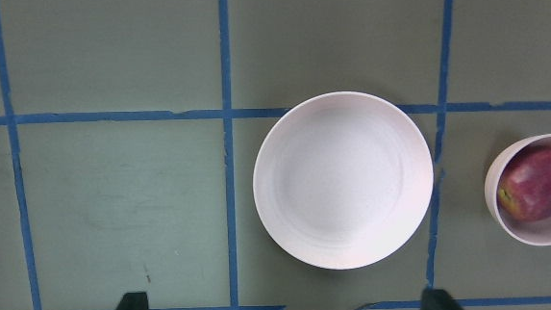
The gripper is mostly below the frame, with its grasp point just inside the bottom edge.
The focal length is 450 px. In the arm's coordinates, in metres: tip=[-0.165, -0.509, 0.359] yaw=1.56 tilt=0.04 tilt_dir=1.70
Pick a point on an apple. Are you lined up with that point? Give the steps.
Apple: pixel (524, 186)
Spot straight below the gripper: (256, 166)
Error right in the image ≈ 0.272 m
Error up in the image ≈ -0.020 m
Image right, in the arm's axes = (cos(yaw), sin(yaw)) = (cos(1.56), sin(1.56)) = (0.011, 1.000)
Image up, in the arm's axes = (-sin(yaw), cos(yaw)) = (-1.000, 0.011)
Move = error right * image right + error up * image up = 0.272 * (0.011, 1.000) + (-0.020) * (-1.000, 0.011) = (0.023, 0.272) m
New position = tip + move = (-0.165, -0.509) + (0.023, 0.272) = (-0.142, -0.237) m
Length of the move = sqrt(0.023^2 + 0.272^2) = 0.273 m
Lined up (within 0.02 m)? 0.273 >= 0.02, so no
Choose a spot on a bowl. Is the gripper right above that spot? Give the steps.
Bowl: pixel (344, 168)
Spot straight below the gripper: (256, 166)
Error right in the image ≈ 0.100 m
Error up in the image ≈ -0.008 m
Image right, in the arm's axes = (cos(yaw), sin(yaw)) = (cos(1.56), sin(1.56)) = (0.011, 1.000)
Image up, in the arm's axes = (-sin(yaw), cos(yaw)) = (-1.000, 0.011)
Move = error right * image right + error up * image up = 0.100 * (0.011, 1.000) + (-0.008) * (-1.000, 0.011) = (0.009, 0.100) m
New position = tip + move = (-0.165, -0.509) + (0.009, 0.100) = (-0.156, -0.409) m
Length of the move = sqrt(0.009^2 + 0.100^2) = 0.100 m
Lined up (within 0.02 m)? 0.100 >= 0.02, so no
